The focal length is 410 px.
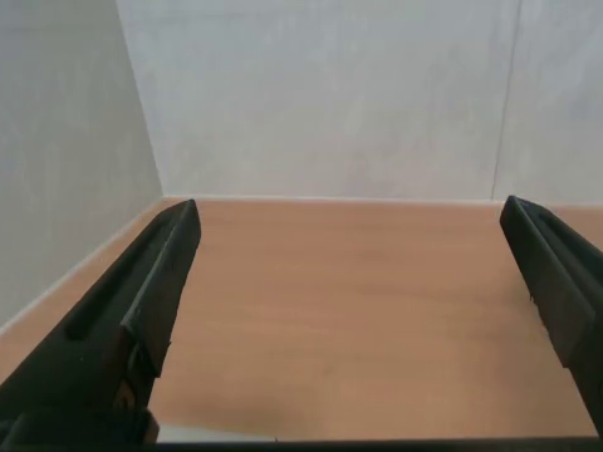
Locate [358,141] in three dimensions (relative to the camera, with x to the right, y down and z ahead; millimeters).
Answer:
(127, -184, 881)

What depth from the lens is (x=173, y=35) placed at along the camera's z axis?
2.767ft

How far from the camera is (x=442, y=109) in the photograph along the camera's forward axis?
81.3 cm

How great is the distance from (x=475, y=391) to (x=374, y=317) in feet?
0.554

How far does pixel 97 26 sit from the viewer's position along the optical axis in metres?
0.789

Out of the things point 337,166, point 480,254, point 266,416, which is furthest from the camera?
point 337,166

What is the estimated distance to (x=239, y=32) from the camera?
0.814m

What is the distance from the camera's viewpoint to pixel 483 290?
618mm

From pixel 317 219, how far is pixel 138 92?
48.7cm

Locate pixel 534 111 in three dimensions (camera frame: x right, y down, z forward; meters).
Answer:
(0.464, -0.228, 0.780)

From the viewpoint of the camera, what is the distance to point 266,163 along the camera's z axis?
95.4 cm

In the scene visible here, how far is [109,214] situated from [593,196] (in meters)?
1.039

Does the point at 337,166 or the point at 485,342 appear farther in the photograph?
the point at 337,166

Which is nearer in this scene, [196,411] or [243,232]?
[196,411]

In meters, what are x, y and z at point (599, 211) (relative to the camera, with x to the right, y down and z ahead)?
(0.635, -0.031, 0.822)

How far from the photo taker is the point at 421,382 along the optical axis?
477mm

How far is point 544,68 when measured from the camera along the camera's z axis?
0.739 metres

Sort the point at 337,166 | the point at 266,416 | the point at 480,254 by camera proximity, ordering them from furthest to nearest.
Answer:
1. the point at 337,166
2. the point at 480,254
3. the point at 266,416

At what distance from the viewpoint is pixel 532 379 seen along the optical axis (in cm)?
46.5

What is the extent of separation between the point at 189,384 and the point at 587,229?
30.11 inches

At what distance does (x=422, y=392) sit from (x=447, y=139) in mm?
558

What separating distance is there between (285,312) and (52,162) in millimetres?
494
